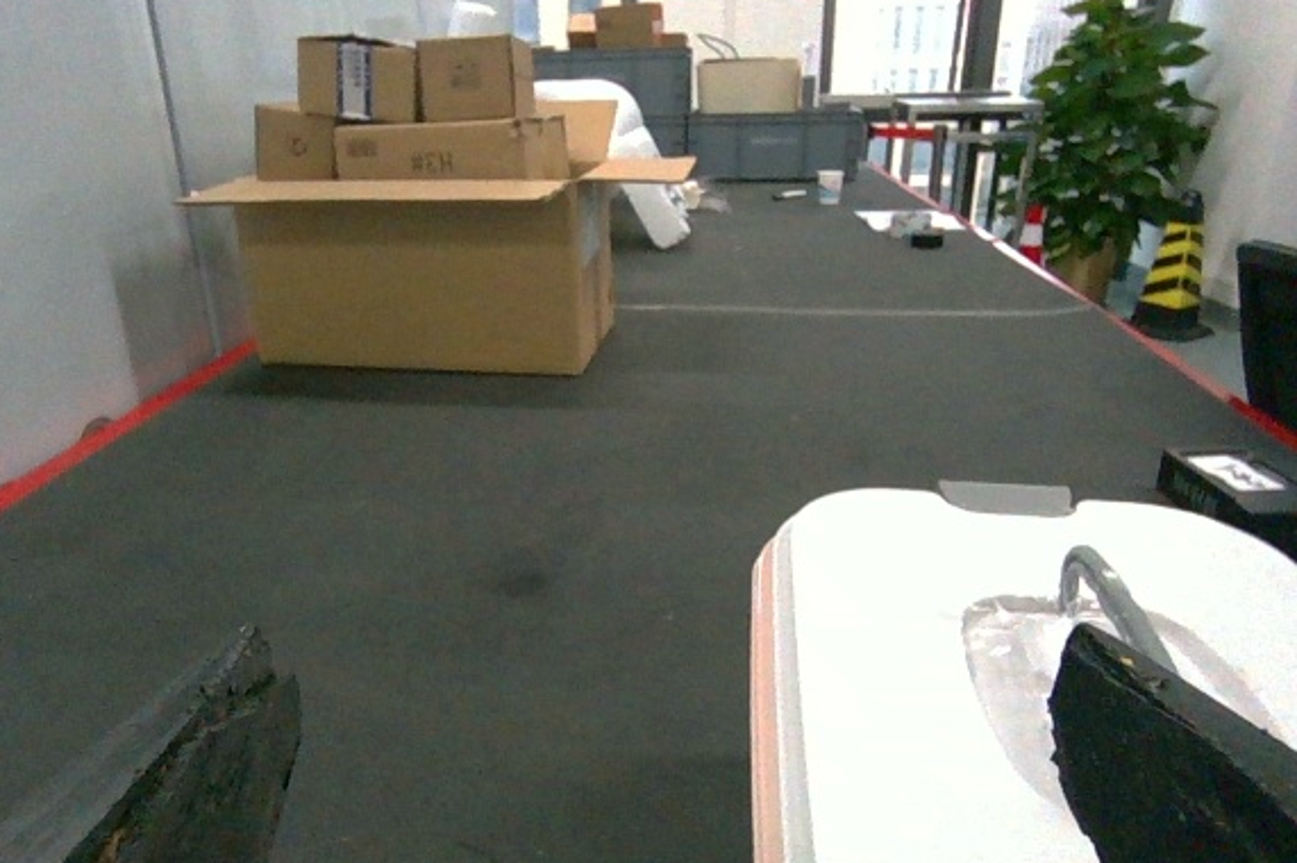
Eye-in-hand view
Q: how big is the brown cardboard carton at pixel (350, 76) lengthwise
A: 14.3 cm
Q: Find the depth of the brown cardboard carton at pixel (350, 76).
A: 111.6 cm
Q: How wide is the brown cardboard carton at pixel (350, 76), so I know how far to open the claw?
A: 9.4 cm
